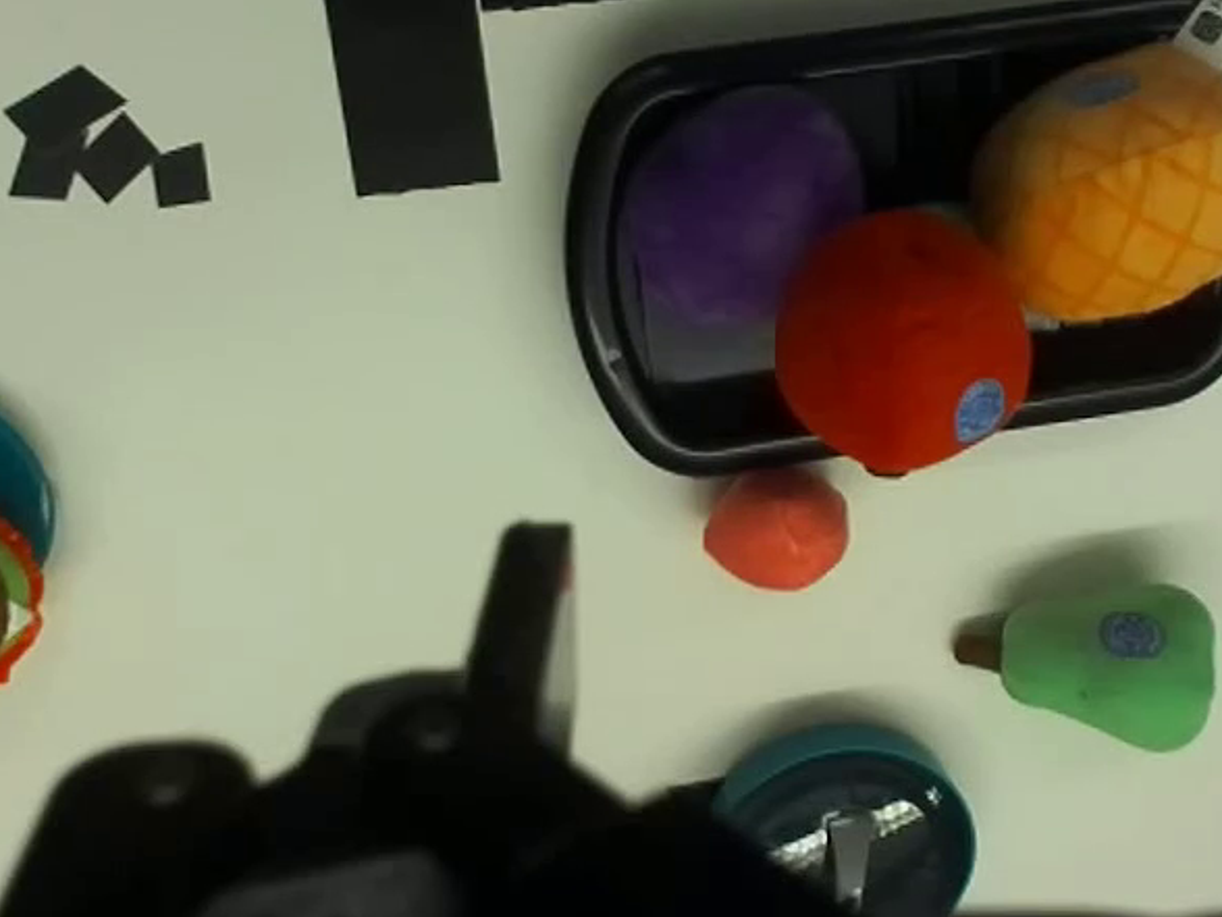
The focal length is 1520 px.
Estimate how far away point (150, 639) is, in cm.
58.2
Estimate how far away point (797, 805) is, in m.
0.62
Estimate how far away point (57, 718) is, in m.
0.59
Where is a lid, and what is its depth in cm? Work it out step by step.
Location: (909, 847)
Edges: (754, 744), (971, 876)
Span in pixels = sqrt((971 - 754)^2 + (876 - 744)^2) = 254 px
Actual span ≈ 10.8 cm
Distance from the camera = focal length * actual span / span in pixels = 1520 * 10.8 / 254 = 64.6 cm
